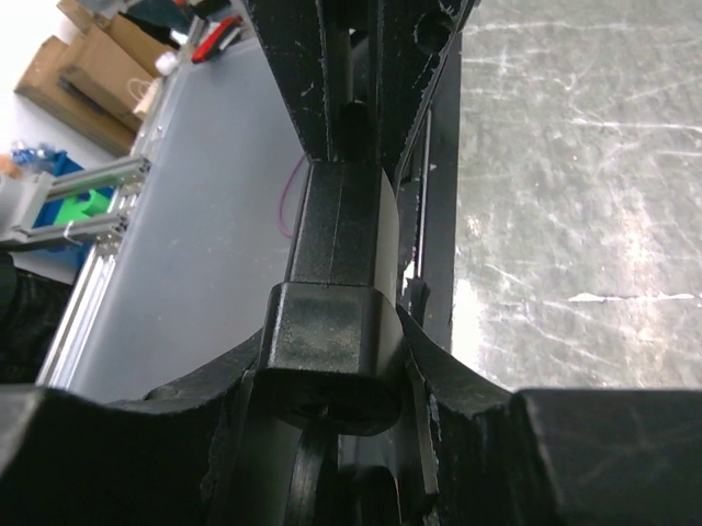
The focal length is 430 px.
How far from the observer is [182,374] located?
0.518 metres

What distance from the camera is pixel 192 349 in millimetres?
528

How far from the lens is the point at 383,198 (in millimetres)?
89

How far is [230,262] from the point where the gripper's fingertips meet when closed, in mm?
447

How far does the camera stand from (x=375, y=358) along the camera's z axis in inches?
2.82

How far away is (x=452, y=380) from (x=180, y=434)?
0.049 metres

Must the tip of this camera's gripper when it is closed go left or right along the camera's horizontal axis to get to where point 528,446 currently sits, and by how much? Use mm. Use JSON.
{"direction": "right", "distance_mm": 19}

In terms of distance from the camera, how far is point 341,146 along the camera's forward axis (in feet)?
0.369

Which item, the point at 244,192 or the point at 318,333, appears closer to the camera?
the point at 318,333

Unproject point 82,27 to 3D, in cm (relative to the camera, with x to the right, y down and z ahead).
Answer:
(-133.0, -112.2, 205.3)

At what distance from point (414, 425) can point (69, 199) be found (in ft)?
3.227

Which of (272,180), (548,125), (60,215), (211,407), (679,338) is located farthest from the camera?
(60,215)

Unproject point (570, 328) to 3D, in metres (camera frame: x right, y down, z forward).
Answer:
(0.178, 0.057, 0.360)

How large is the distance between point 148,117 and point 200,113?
15.8 cm

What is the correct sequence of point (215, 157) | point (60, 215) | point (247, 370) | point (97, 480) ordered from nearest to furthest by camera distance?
point (97, 480)
point (247, 370)
point (215, 157)
point (60, 215)

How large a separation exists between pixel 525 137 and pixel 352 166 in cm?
42.4

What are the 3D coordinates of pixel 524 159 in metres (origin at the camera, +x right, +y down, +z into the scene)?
(0.173, -0.106, 0.449)

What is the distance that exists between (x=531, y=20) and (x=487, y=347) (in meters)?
0.416

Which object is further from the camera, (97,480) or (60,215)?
(60,215)

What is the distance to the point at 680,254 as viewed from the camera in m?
0.348

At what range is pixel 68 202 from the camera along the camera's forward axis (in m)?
0.847

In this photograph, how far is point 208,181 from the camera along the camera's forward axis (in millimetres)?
665

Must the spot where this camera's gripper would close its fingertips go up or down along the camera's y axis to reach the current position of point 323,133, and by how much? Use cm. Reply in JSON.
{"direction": "up", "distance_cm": 5.1}

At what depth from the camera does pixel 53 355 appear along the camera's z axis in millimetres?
650

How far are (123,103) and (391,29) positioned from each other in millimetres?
2326

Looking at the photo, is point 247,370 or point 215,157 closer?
point 247,370

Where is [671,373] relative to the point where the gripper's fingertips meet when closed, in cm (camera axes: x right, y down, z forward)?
(23.8, 6.5, 16.8)
